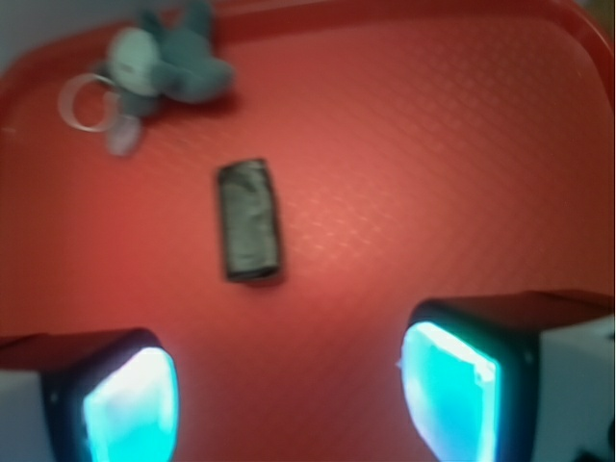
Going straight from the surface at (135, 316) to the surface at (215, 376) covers 5.1 centimetres.
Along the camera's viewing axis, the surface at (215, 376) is 15.3 centimetres out.
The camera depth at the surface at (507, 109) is 16.2 centimetres.
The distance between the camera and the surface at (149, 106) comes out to 15.7 centimetres.
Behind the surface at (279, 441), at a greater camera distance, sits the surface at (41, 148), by 2.8 centimetres.
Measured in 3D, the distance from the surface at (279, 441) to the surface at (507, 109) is 20.6 centimetres.
